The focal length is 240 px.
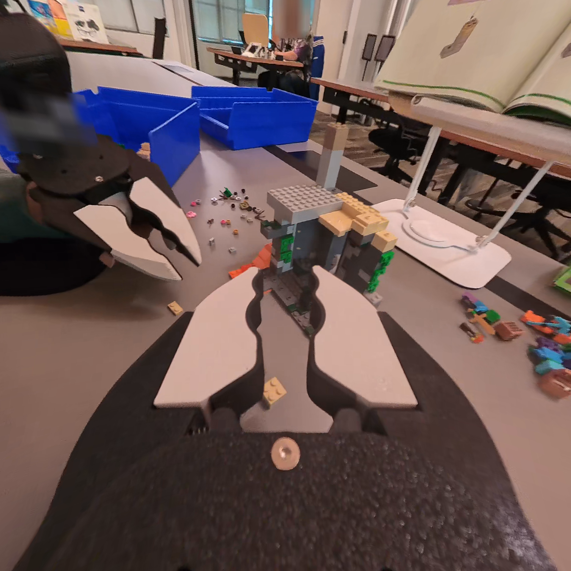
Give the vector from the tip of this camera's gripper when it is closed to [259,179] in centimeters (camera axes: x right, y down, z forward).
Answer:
(-5.5, -21.4, 36.0)

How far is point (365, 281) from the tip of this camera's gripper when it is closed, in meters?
0.146

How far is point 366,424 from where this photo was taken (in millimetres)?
65

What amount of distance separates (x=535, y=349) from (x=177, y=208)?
38.5 cm

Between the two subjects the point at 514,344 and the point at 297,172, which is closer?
the point at 514,344

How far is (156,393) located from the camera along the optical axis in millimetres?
65

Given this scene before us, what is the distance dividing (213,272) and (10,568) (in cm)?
24.0

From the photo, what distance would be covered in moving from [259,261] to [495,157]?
5.641 ft

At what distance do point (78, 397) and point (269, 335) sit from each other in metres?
0.156

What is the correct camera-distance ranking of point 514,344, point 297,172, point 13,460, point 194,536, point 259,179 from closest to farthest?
point 194,536 < point 13,460 < point 514,344 < point 259,179 < point 297,172

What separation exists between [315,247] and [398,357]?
0.788 feet

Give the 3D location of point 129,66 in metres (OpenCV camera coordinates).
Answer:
(-0.735, -1.029, 1.127)

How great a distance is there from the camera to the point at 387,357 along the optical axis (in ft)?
0.246

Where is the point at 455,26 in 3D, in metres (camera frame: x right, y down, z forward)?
(0.211, -0.321, 0.298)

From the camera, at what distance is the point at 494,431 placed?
19.5 centimetres

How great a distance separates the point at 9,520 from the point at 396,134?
2617 millimetres

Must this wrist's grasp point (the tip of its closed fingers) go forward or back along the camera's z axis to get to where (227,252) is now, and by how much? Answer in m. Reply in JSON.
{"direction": "forward", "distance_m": 0.179}

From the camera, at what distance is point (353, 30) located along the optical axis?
396.2 cm

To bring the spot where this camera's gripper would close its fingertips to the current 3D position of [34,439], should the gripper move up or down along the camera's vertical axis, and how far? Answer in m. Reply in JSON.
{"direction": "down", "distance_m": 0.112}

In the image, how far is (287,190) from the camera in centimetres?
25.3

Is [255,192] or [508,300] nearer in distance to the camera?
[508,300]

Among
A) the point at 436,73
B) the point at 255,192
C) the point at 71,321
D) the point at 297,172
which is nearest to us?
the point at 71,321

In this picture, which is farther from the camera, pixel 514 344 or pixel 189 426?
pixel 514 344

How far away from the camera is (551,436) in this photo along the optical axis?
0.646 feet

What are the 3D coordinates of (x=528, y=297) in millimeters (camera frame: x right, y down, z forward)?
(325, 17, 321)

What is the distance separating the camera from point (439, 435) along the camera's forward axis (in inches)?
2.20

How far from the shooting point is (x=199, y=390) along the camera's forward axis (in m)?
0.066
